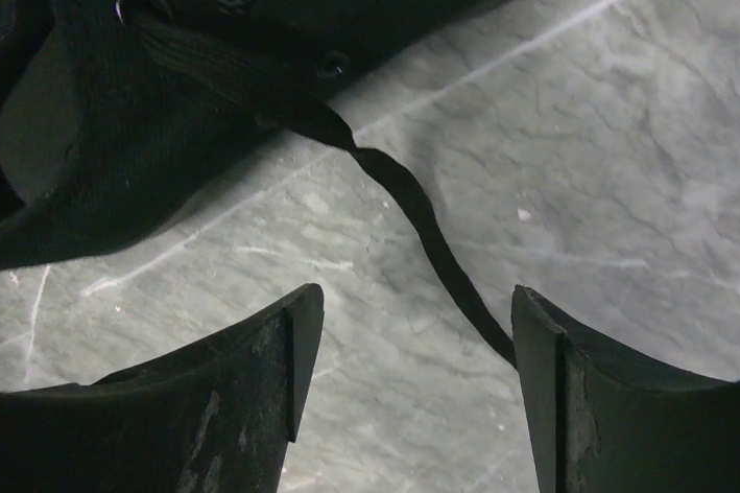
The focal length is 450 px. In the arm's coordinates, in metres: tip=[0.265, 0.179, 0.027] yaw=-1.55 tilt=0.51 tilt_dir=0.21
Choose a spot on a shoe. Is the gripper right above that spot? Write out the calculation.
Shoe: pixel (187, 65)
Going straight down, the gripper lands at: (424, 271)
Offset right in the picture ≈ -0.039 m
Offset up in the picture ≈ 0.072 m
Picture right, in the arm's axes = (cos(yaw), sin(yaw)) = (cos(-1.55), sin(-1.55)) = (0.021, -1.000)
Picture up, in the arm's axes = (-sin(yaw), cos(yaw)) = (1.000, 0.021)
Move = offset right · picture right + offset up · picture up = -0.039 · (0.021, -1.000) + 0.072 · (1.000, 0.021) = (0.071, 0.041) m
New position = tip + move = (0.265, 0.179) + (0.071, 0.041) = (0.336, 0.220) m
Length of the move = √(0.071² + 0.041²) = 0.082 m
Lined up (within 0.02 m)? 0.082 ≥ 0.02, so no
